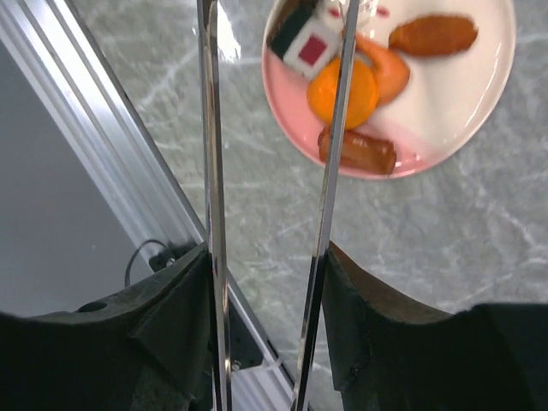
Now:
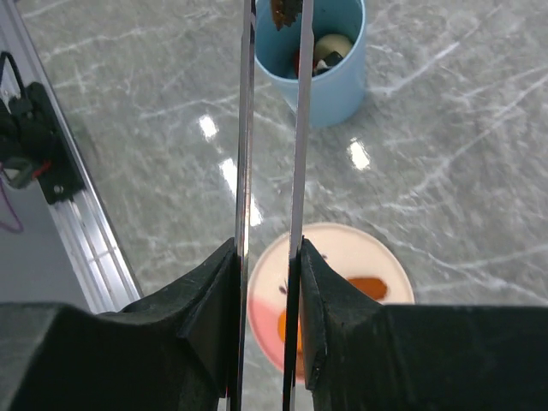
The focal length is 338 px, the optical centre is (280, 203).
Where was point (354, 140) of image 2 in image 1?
out of view
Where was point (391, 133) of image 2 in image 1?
out of view
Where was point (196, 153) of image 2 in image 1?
out of view
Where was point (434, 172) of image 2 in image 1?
out of view
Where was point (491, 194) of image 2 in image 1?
out of view
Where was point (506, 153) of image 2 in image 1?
out of view
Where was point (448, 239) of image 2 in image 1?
out of view
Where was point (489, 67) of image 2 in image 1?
out of view
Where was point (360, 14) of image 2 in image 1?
out of view
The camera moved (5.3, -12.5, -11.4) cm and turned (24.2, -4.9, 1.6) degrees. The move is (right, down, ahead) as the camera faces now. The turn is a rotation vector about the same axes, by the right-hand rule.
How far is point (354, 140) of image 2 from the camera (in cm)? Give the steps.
Same point in image 1: out of view, so can't triangulate
Estimated depth ≈ 43.1 cm
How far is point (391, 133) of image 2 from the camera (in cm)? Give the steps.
Same point in image 1: out of view, so can't triangulate
Estimated depth ≈ 42.0 cm
